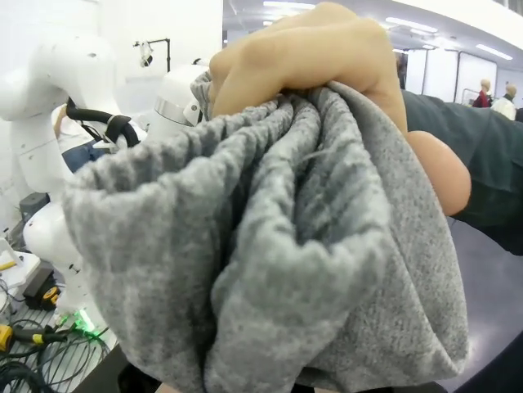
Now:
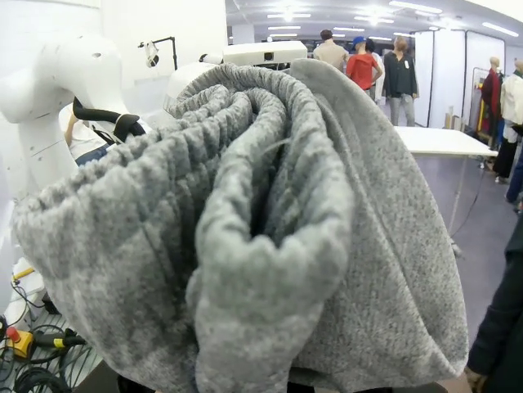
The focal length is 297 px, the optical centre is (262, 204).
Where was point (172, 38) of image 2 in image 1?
[168, 40]
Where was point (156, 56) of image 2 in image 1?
[150, 57]
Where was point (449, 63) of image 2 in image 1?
[439, 82]
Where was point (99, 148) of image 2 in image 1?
[86, 144]
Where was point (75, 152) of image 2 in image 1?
[62, 146]
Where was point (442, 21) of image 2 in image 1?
[436, 41]
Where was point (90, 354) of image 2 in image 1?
[68, 351]
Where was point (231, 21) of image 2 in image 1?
[227, 26]
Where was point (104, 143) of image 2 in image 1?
[91, 139]
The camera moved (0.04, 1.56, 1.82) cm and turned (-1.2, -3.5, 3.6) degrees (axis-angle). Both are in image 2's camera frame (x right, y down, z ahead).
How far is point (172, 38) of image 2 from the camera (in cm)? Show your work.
Match in image 1: (168, 40)
Lens distortion: too large to triangulate
Depth ~ 210.6 cm
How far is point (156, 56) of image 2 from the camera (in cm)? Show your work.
Match in image 1: (150, 57)
Lens distortion: too large to triangulate
Depth ~ 220.5 cm
